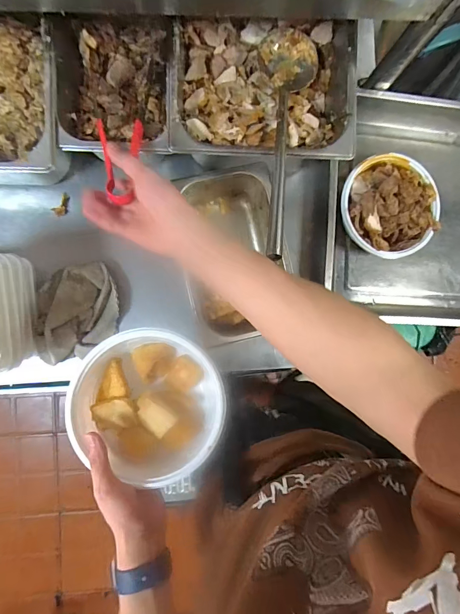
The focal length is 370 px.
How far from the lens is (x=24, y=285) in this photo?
0.58m

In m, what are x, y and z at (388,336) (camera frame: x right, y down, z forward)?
(0.132, 0.025, 0.310)

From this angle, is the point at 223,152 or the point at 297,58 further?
the point at 297,58

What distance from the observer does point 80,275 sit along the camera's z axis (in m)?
0.59

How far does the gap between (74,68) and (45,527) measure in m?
1.54

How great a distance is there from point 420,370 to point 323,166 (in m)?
0.47

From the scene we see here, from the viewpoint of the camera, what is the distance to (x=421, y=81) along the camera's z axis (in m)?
1.09

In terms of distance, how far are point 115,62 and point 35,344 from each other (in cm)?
45.6

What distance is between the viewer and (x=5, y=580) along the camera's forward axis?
1.41 m

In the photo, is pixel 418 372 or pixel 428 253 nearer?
pixel 418 372

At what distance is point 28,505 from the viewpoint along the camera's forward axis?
1405 mm

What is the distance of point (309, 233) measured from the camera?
0.67 meters

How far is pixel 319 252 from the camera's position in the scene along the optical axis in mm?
656

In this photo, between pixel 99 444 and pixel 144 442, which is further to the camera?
pixel 144 442

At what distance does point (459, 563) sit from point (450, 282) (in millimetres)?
591

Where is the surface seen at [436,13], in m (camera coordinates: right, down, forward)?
(0.261, -0.371, 0.470)

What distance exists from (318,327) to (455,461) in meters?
0.14

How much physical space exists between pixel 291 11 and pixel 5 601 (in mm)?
2004

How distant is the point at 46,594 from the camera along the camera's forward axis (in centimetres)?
139.7

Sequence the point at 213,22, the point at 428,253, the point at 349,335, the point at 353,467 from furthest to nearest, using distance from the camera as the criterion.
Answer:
the point at 428,253 → the point at 213,22 → the point at 353,467 → the point at 349,335

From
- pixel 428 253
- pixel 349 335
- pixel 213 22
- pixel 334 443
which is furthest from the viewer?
pixel 428 253

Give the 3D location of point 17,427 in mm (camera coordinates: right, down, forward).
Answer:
(-801, 454, 1403)

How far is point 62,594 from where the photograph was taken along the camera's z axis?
4.566ft
